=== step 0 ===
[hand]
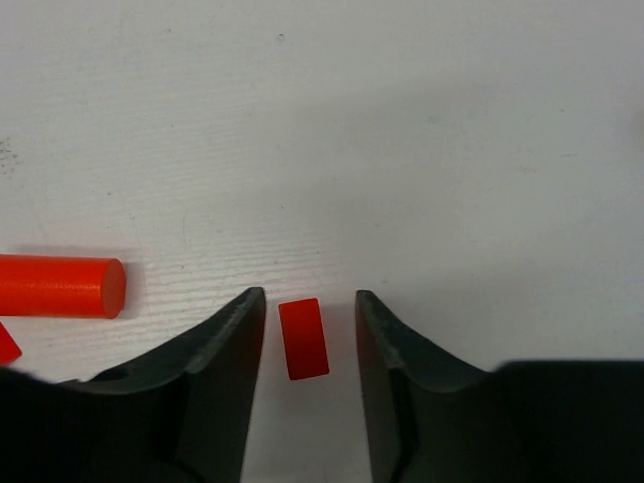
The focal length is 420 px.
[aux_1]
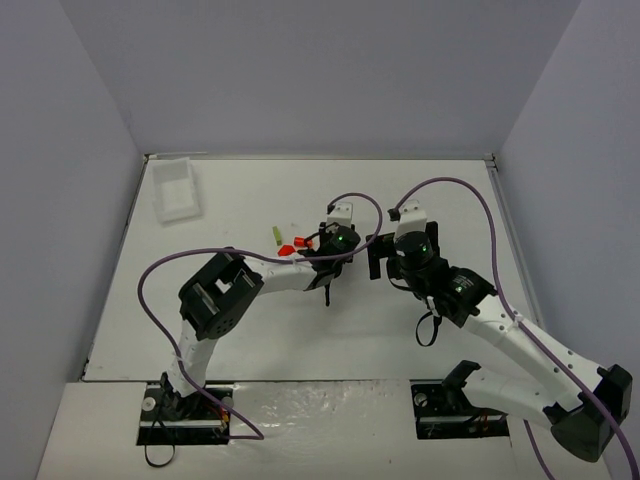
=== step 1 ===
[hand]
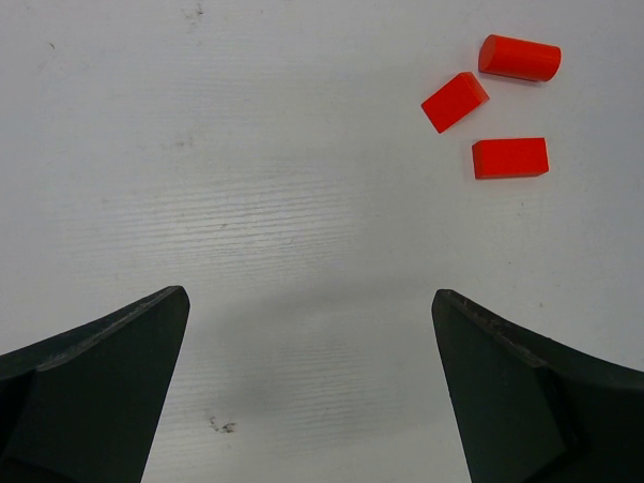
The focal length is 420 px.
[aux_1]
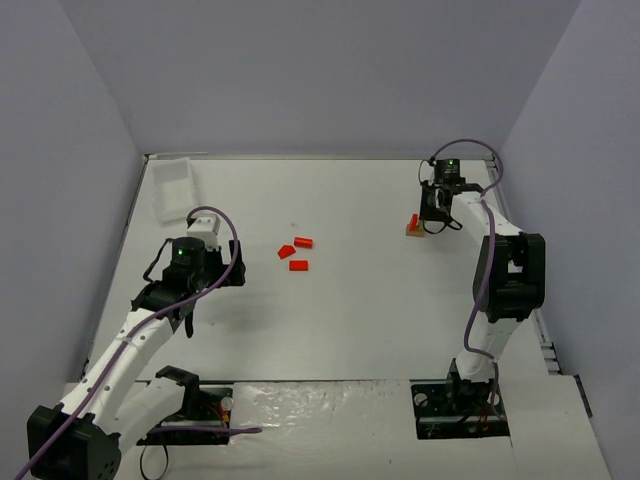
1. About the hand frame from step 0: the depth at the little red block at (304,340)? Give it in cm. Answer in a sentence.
Its depth is about 17.6 cm.
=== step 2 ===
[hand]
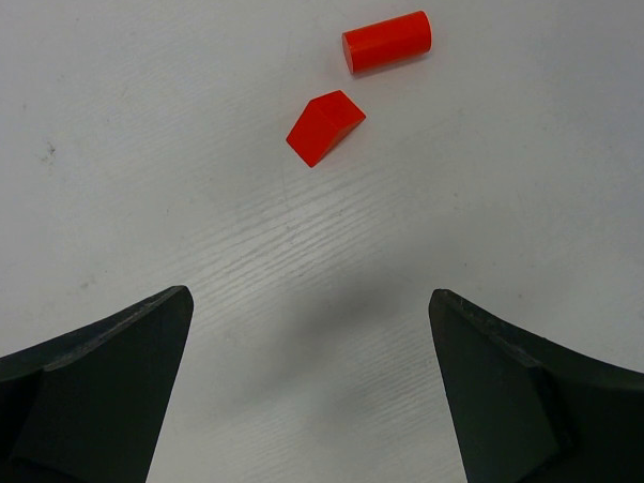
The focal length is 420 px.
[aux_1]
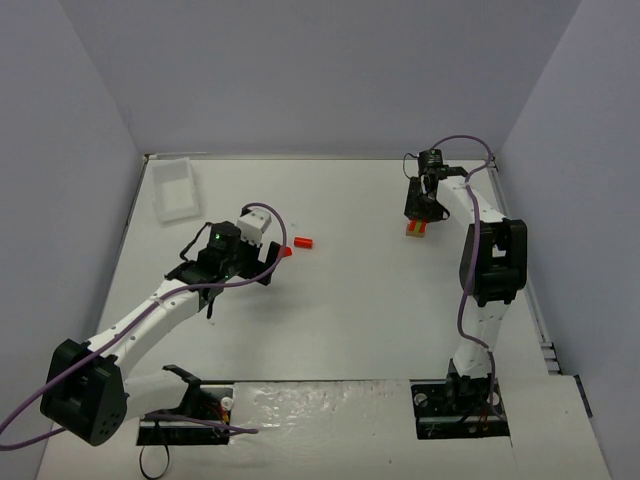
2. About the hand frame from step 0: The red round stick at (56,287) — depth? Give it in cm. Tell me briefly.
15.4 cm from the camera.
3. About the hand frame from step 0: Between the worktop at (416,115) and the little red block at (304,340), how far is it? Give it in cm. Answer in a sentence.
That's roughly 11.8 cm.
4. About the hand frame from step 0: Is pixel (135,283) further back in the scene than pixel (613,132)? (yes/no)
No
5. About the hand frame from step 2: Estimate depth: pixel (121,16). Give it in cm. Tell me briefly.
Around 27.4 cm.
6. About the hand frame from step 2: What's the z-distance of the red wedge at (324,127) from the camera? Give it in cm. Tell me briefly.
24.5 cm.
